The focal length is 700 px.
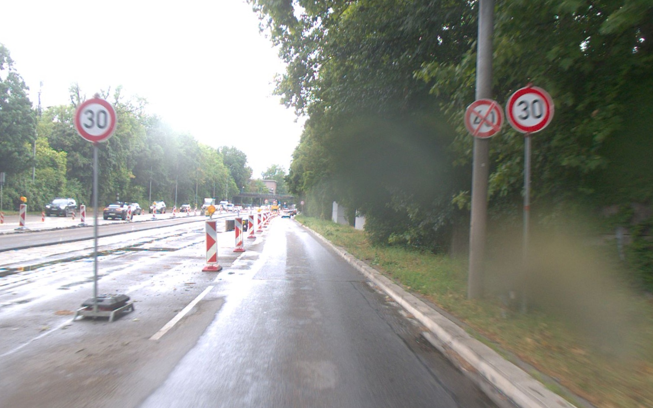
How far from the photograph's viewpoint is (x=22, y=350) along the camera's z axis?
298 inches

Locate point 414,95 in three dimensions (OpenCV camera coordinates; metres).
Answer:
(2.16, -2.55, 17.26)

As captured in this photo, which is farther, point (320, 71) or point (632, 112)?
point (320, 71)

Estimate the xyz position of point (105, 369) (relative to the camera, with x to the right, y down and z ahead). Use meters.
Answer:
(-2.12, 1.51, 6.63)

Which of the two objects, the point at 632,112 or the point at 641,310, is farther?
the point at 632,112

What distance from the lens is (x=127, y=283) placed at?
14343 millimetres

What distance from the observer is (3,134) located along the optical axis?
5802 cm

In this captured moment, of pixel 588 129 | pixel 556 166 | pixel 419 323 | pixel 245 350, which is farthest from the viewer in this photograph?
pixel 556 166

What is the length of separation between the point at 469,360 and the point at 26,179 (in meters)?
62.0

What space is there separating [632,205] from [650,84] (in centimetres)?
198

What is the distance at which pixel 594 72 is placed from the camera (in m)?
12.4

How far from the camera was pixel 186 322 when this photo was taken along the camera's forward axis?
9495 mm

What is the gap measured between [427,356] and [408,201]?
41.5ft

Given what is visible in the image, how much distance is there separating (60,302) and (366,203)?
54.5 feet

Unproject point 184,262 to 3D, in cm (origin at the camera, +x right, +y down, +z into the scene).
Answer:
(-409, 160, 1994)

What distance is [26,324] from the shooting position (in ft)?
29.8

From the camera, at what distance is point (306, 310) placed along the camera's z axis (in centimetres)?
1093

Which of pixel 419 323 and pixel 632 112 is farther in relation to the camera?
pixel 632 112

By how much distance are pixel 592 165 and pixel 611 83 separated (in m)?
1.45

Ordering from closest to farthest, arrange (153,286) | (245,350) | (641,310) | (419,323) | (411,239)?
(245,350)
(641,310)
(419,323)
(153,286)
(411,239)

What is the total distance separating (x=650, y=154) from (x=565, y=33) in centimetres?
242

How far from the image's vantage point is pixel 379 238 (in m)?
26.5

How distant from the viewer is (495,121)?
419 inches
